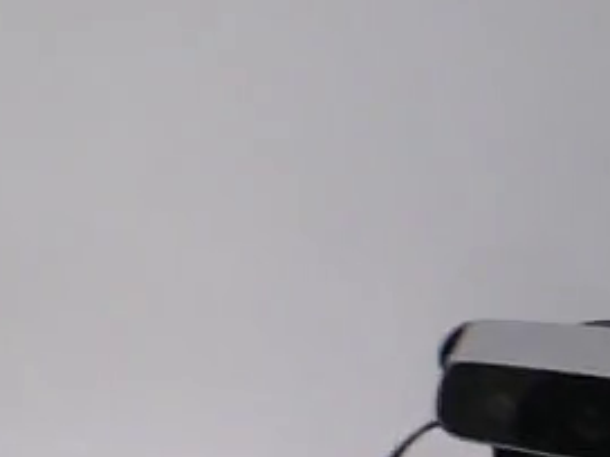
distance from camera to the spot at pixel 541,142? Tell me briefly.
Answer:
Close to 31.9 in.
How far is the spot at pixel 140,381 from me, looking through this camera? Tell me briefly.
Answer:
I'd say 34.3 in.
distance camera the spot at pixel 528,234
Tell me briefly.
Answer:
Estimated at 32.3 in.
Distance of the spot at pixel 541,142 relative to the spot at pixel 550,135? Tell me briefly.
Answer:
0.3 in or so.
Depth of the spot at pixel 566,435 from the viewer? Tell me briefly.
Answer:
Somewhere near 10.2 in.
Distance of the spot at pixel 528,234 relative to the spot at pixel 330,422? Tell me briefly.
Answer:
Close to 8.0 in.
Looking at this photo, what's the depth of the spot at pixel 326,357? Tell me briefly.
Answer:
Roughly 33.5 in.
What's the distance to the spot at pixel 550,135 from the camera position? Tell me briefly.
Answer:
Somewhere near 31.9 in.
